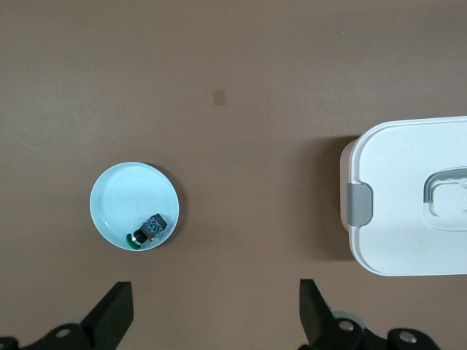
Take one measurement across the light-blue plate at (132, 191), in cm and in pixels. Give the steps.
Actual size ≈ 18.3 cm
Edge pixels: (103, 237), (164, 176)
Size in pixels = √((164 − 103)² + (237 − 176)²) = 86 px
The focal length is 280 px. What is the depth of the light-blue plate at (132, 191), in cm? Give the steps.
Depth = focal length × actual size ÷ size in pixels = 280 × 18.3 ÷ 86 = 59.6 cm
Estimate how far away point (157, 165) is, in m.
0.576
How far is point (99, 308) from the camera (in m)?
0.120
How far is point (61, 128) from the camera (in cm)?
57.6
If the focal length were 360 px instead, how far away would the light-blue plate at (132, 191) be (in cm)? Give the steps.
Depth = focal length × actual size ÷ size in pixels = 360 × 18.3 ÷ 86 = 76.6 cm
